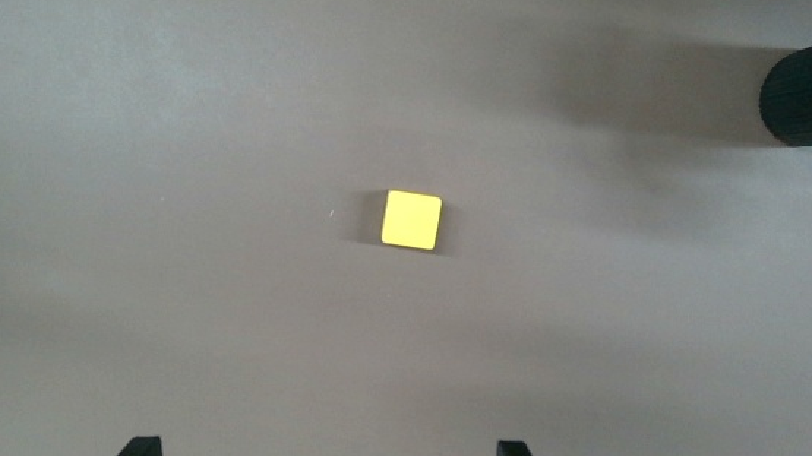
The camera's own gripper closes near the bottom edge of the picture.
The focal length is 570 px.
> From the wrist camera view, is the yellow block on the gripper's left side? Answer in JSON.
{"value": false}
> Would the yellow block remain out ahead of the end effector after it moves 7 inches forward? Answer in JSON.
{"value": true}
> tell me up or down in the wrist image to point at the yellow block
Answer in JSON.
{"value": "up"}
